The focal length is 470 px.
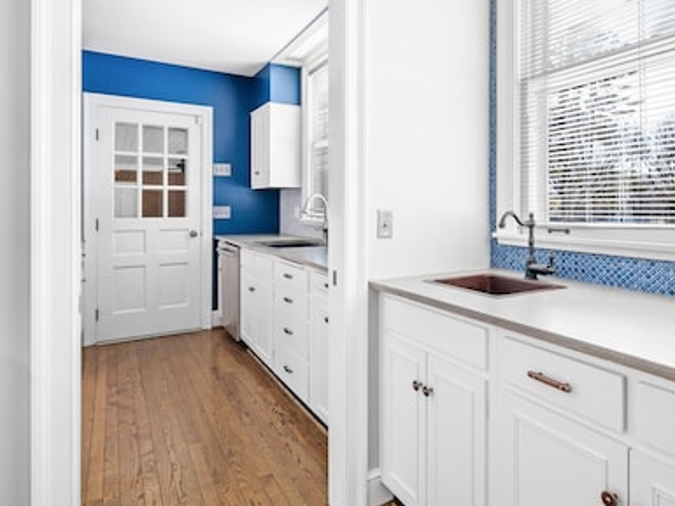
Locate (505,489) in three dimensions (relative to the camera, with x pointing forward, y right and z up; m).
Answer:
(1.37, 0.50, -0.69)

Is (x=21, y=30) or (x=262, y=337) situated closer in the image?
(x=21, y=30)

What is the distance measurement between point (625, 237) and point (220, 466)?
82.8 inches

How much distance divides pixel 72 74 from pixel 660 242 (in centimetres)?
196

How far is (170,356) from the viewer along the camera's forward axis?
415 cm

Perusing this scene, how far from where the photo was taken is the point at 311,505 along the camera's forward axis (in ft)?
6.84

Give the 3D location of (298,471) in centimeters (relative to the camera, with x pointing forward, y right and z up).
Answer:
(234, -15, -101)

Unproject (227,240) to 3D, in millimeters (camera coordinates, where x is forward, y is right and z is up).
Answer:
(4595, -987, 139)

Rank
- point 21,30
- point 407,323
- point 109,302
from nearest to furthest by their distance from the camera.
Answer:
1. point 21,30
2. point 407,323
3. point 109,302

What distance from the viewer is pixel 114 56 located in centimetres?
447

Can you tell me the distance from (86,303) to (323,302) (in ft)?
9.34

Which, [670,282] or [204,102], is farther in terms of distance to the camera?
[204,102]

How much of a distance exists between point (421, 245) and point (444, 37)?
0.98 meters

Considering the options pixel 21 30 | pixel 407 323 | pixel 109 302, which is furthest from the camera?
pixel 109 302

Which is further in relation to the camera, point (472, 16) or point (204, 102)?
point (204, 102)

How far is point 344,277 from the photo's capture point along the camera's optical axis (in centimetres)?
192

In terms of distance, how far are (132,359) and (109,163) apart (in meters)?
1.76

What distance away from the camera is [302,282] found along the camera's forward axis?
2.84 metres

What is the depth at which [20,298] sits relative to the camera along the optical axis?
1.45 m

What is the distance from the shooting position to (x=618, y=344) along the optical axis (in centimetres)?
102

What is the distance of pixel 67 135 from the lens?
4.72 ft

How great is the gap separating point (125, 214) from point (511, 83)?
377 cm

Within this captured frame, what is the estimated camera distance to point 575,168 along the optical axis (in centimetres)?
186
